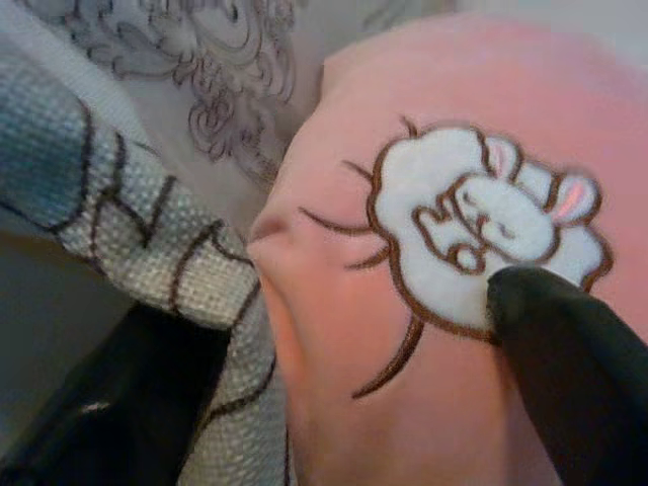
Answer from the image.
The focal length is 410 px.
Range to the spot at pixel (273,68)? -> Maybe 29.8 centimetres.
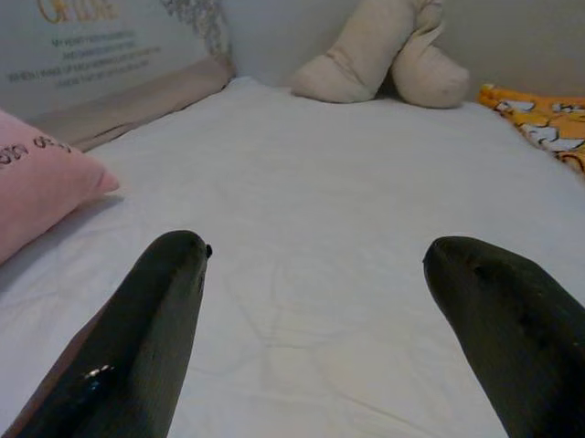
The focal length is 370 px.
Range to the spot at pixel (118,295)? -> Maybe 7.0 centimetres.
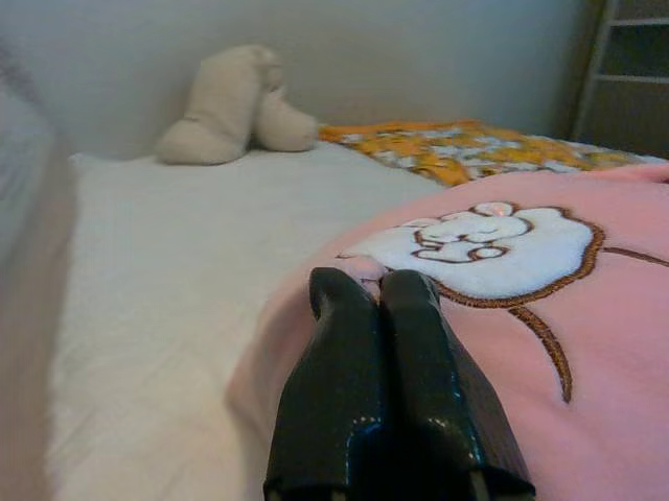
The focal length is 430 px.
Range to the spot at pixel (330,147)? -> Maybe 135.2 centimetres.
